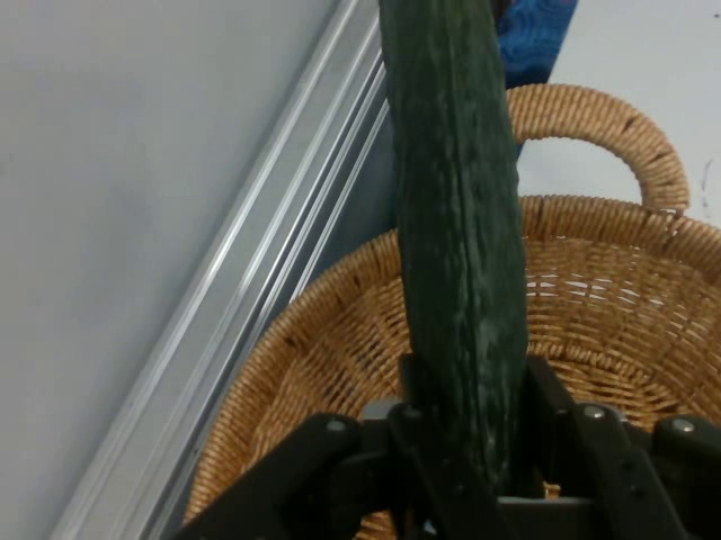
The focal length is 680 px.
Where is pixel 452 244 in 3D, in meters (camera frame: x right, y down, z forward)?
(0.019, -0.005, 0.145)

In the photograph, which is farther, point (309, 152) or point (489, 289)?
point (309, 152)

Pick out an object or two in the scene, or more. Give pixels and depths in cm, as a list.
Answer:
- cucumber [457, 225]: 14.5 cm
- handle [632, 136]: 26.2 cm

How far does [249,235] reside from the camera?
43.6 centimetres

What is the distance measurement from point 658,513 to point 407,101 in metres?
0.096

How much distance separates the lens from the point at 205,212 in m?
0.439

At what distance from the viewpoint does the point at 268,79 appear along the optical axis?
47.2 cm

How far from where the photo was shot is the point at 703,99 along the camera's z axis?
0.389m

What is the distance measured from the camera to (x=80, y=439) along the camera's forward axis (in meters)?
0.387

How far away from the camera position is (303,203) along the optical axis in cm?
44.5

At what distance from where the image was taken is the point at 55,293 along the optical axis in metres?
0.357

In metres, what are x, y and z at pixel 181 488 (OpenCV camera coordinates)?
(-0.096, 0.118, 0.368)

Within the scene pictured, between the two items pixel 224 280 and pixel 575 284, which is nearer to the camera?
pixel 575 284

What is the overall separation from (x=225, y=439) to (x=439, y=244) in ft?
0.608

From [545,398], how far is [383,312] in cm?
18.1

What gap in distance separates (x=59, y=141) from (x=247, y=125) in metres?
0.144

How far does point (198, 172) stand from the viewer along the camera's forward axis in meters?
0.428

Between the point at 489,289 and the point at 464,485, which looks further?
the point at 489,289
